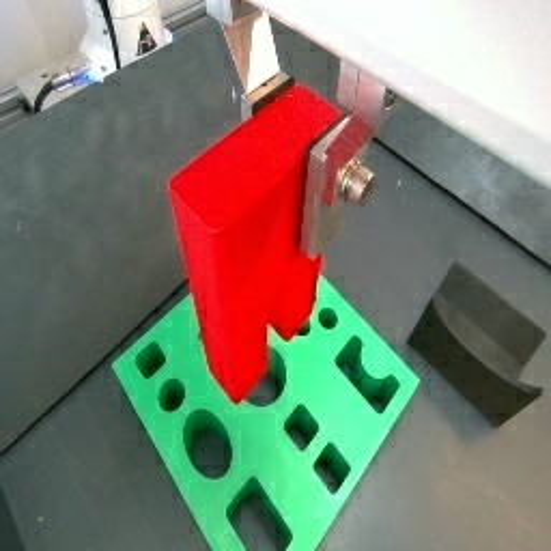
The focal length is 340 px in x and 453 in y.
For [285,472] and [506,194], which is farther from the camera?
[506,194]

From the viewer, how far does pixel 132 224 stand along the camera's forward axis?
0.385m

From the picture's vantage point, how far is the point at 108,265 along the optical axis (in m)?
0.376

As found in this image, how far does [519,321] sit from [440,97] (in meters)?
0.435

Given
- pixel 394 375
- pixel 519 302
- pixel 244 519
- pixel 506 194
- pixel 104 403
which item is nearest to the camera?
pixel 244 519

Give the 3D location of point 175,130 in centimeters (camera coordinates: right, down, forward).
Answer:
(-11.1, -13.1, 39.7)

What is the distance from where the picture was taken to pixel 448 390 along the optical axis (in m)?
0.397

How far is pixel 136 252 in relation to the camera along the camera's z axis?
0.397m

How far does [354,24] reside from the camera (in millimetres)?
75

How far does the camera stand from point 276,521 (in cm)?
31.9

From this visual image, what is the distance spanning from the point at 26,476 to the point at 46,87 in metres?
0.454

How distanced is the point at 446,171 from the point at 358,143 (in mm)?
520

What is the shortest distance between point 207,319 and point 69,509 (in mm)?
295

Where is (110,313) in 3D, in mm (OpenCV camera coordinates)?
(-184, 31, 391)

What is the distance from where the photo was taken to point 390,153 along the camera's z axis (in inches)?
23.48

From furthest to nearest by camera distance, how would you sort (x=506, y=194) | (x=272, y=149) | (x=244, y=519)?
(x=506, y=194)
(x=244, y=519)
(x=272, y=149)

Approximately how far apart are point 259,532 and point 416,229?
387 mm

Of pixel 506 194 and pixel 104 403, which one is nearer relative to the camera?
pixel 104 403

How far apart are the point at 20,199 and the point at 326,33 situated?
1.049ft

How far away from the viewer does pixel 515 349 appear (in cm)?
40.8

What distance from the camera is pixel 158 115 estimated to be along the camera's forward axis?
14.91 inches

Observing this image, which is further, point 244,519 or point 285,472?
point 244,519

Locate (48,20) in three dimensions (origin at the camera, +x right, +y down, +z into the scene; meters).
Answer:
(-0.395, -0.346, 0.598)
